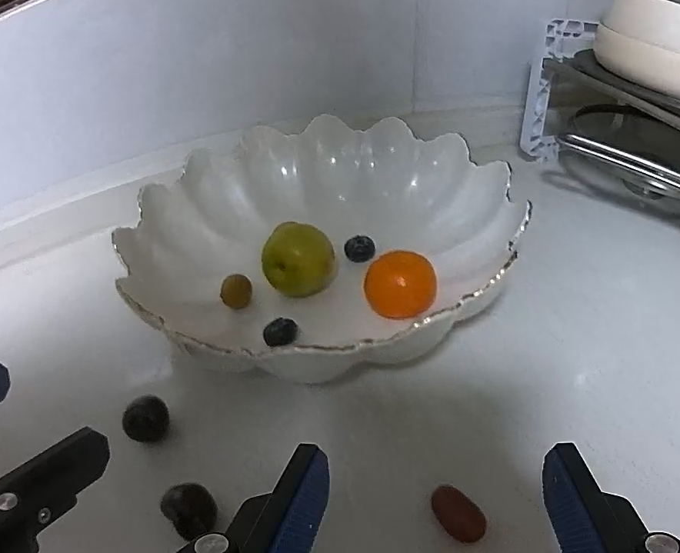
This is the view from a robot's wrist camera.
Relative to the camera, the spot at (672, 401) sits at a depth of 23.4 cm.
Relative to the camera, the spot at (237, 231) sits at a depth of 39.4 cm.
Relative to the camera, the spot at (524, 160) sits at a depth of 49.9 cm.
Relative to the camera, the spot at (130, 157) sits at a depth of 43.7 cm.
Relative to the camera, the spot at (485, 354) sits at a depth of 28.4 cm.
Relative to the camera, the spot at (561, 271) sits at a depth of 34.2 cm.
